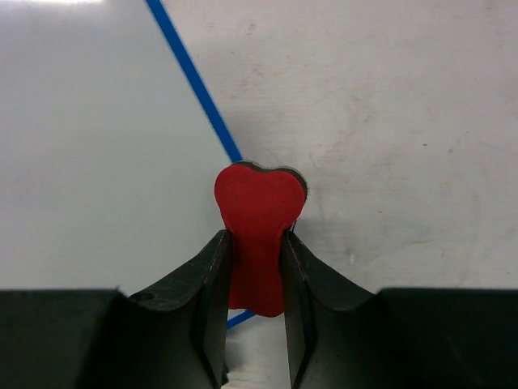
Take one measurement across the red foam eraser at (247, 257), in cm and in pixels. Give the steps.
True span: about 6.4 cm
Opposite edges: (237, 308), (265, 169)
Span in the image = sqrt((265 - 237)^2 + (308 - 169)^2) = 142 px
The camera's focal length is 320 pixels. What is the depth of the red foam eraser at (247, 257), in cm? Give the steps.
Depth = focal length * true span / span in the image = 320 * 6.4 / 142 = 14.4 cm
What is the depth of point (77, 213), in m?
0.145
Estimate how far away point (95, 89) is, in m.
0.138
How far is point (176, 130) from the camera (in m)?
0.146
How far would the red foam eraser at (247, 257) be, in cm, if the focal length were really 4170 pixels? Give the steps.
Depth = focal length * true span / span in the image = 4170 * 6.4 / 142 = 187.9 cm
